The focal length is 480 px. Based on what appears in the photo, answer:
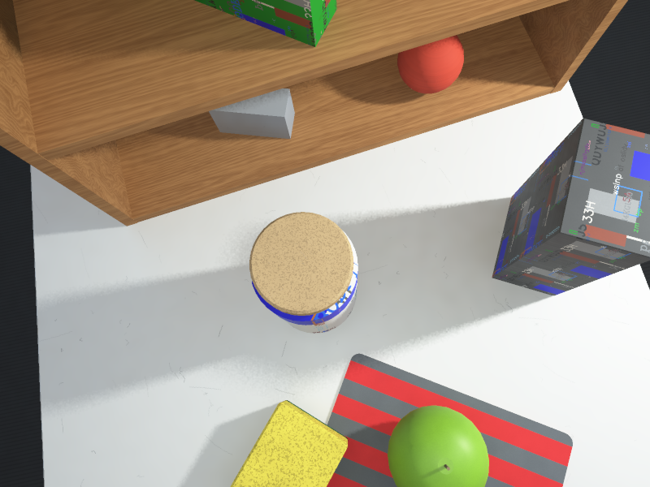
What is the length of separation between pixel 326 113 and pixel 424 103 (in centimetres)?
10.6

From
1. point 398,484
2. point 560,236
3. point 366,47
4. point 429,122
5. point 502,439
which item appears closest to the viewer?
point 560,236

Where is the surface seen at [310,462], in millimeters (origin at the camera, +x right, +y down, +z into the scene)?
(-12, 186, 408)

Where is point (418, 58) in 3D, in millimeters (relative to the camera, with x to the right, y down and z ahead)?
(91, -180, 466)

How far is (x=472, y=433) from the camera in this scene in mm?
383

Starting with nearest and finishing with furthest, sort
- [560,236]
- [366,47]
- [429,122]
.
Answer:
[560,236] → [366,47] → [429,122]

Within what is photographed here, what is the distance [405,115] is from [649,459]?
1.306 feet

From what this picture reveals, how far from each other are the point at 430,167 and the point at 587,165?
7.63 inches

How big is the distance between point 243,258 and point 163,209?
0.326 feet

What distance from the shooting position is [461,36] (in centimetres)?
53.7

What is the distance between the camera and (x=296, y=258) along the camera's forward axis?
346 millimetres

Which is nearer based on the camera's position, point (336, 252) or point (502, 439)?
point (336, 252)

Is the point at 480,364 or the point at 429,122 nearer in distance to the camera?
the point at 480,364

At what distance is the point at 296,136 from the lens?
0.517m

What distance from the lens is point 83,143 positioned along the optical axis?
35.6 centimetres

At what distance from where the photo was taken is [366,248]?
1.618 ft

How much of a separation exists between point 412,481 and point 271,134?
0.354m

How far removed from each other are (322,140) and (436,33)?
18.1 centimetres

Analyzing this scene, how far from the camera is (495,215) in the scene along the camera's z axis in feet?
1.623

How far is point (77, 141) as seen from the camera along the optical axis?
1.156 ft

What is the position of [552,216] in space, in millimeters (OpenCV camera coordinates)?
(164, -20, 347)

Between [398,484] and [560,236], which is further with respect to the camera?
[398,484]

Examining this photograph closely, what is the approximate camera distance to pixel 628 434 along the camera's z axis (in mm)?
435
